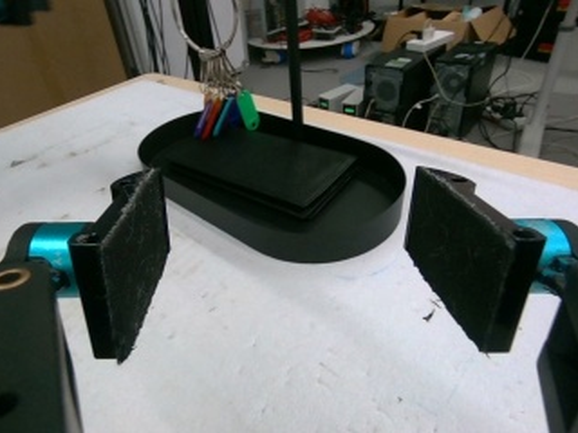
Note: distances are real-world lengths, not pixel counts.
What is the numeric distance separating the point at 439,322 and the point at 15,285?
240mm

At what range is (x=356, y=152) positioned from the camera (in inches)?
15.29

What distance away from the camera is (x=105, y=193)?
400 millimetres

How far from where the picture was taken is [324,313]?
0.262m

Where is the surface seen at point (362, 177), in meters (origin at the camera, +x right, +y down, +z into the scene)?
(0.069, -0.037, 0.382)

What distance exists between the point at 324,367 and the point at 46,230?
185 mm

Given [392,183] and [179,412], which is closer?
[179,412]

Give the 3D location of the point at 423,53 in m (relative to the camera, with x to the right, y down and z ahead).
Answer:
(0.529, -0.648, 1.596)

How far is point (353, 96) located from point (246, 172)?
5.289 ft

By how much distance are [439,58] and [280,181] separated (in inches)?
59.71

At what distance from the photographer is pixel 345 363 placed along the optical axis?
0.232m

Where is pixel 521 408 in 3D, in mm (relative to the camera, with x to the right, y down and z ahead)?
(117, 98, 208)

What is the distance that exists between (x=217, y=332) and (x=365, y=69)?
1.542m

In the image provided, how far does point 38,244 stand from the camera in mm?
81

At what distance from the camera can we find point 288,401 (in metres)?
0.215

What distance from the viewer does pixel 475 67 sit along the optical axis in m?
1.566

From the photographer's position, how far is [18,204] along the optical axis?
397 millimetres

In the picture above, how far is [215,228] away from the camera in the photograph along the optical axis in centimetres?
34.1

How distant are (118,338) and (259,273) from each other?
0.215 meters

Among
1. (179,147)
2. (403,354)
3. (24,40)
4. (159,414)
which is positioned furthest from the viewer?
(24,40)

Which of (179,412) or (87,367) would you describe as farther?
(87,367)

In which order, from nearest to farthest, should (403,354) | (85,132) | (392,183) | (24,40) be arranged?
(403,354) < (392,183) < (85,132) < (24,40)
